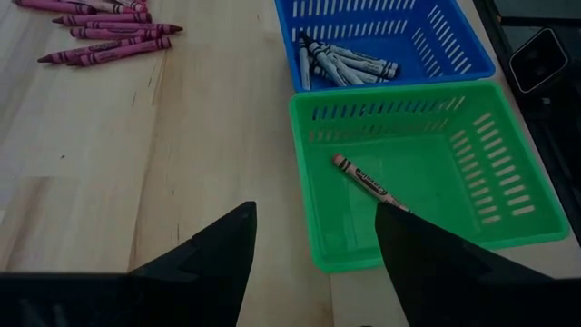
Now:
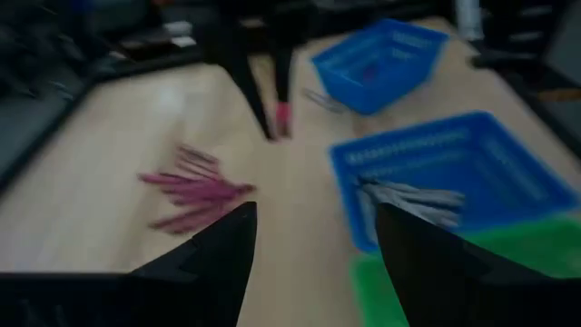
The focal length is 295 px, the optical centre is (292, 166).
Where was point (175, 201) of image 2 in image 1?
[76, 34]
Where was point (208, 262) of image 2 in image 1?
on the gripper
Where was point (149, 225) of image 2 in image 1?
[39, 60]
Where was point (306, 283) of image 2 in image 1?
[236, 131]
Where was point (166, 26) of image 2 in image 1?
out of view
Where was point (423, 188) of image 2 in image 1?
[363, 53]
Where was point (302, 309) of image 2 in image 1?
[231, 153]
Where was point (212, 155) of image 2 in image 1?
out of view
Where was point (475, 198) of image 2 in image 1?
[407, 69]
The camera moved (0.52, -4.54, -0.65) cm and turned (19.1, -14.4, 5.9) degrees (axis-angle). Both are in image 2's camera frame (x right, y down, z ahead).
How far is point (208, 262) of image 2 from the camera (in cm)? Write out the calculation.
Same point in image 1: it moves with the camera, so can't triangulate
Depth by eye ≈ 6.3 cm
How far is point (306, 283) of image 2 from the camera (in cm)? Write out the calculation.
Same point in image 1: (236, 131)
Lens distortion: small
With the camera's turn undone = (236, 131) rotated by (-19.1, 14.4, -5.9) degrees = (313, 233)
Parallax in y = 233 - 283 = -50 px
Pixels from centre = 233 - 166 = 67 px
Depth = (focal length × move down - pixels from centre × move ahead) / parallax = (295 × (-4.54) - 67 × (-0.65)) / (-50) = (-1339.3 - (-43.55)) / (-50) = -1295.75 / (-50) = 25.9 cm
